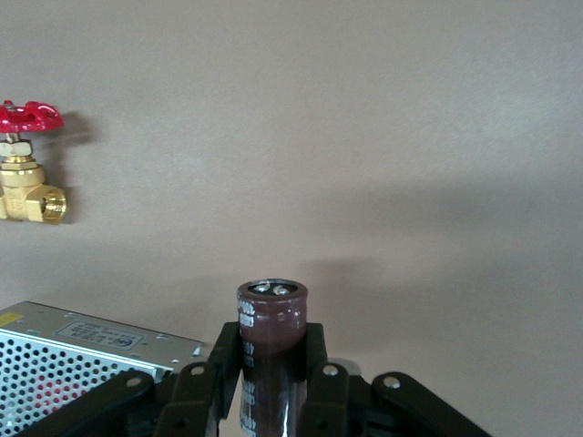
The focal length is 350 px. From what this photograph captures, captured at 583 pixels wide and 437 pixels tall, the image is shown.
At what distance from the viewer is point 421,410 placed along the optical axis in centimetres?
9.6

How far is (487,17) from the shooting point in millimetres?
213

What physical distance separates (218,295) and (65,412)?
145 mm

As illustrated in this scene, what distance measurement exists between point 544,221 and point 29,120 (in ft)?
1.04

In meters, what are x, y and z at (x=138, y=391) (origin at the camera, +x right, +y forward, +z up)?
(-0.047, 0.105, -0.051)

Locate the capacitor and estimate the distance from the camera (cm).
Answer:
[271,351], 13.9 cm

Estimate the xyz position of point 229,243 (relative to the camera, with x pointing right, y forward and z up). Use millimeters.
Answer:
(-43, 236, -14)

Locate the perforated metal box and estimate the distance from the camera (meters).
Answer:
(73,360), 0.211 meters

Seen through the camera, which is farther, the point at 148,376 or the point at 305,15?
the point at 305,15

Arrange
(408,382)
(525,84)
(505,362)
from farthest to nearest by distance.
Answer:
(505,362)
(525,84)
(408,382)

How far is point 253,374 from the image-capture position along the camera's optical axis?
0.467 ft

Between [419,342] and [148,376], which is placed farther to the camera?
[419,342]

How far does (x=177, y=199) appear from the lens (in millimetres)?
234

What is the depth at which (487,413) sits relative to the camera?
24.3 centimetres

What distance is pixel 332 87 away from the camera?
22.2 centimetres

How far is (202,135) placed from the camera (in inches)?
8.98

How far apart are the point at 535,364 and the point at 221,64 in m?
0.29

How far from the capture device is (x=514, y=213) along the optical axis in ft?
0.74

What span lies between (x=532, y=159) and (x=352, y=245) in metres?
0.13
